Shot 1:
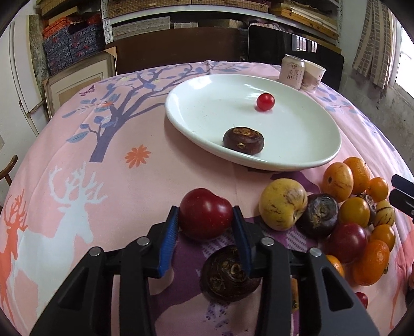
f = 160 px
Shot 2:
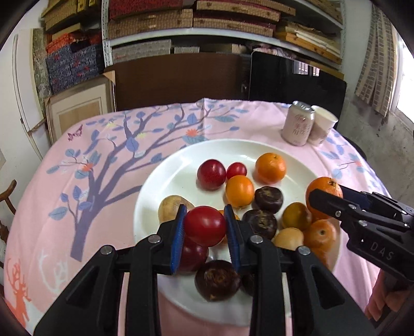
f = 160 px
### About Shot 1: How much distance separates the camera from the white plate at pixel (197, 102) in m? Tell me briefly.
Somewhere near 0.247 m.

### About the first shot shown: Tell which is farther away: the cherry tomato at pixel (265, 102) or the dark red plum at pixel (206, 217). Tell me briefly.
The cherry tomato, by depth.

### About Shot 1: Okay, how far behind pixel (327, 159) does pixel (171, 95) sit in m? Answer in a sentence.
It's 0.078 m deeper.

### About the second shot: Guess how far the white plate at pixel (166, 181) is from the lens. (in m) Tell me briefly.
0.204 m, roughly.

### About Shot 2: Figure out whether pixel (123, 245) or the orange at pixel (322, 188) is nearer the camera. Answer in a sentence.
The orange at pixel (322, 188) sits closer.

